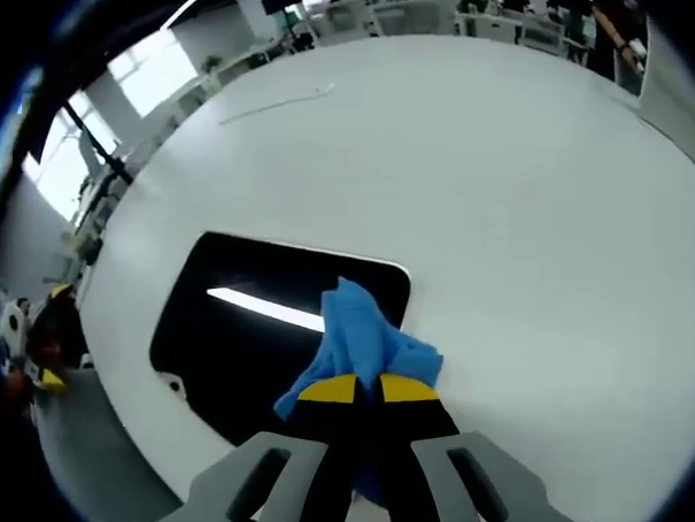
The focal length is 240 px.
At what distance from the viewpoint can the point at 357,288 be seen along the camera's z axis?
0.13 m

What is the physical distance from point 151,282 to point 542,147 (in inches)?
19.50

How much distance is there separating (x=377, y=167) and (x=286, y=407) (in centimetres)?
20.6

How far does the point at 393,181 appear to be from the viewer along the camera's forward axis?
200 millimetres

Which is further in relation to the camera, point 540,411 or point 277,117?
point 277,117

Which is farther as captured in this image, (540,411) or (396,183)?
(396,183)

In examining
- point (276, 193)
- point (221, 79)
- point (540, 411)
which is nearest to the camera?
point (540, 411)

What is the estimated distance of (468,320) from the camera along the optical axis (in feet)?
0.43

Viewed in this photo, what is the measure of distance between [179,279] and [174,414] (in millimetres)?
138

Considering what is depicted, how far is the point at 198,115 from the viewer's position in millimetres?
641

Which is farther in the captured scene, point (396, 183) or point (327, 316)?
point (396, 183)

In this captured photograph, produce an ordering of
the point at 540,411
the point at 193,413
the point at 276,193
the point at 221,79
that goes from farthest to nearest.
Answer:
the point at 221,79
the point at 276,193
the point at 193,413
the point at 540,411

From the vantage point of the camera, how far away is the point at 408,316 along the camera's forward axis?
5.59 inches

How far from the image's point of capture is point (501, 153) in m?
0.19

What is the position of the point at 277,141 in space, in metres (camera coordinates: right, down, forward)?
(-0.097, -0.163, 0.295)

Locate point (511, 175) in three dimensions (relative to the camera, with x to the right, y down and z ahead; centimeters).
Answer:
(14.7, -7.9, 17.2)

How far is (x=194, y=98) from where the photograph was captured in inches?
122.90

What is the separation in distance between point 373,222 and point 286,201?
92 millimetres

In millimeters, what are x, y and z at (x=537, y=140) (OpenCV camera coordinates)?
(211, -138, 185)

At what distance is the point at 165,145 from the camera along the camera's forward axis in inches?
23.55

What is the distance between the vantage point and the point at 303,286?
6.55 inches

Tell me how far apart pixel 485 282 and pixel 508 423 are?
0.305 ft

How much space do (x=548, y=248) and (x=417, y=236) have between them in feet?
0.34
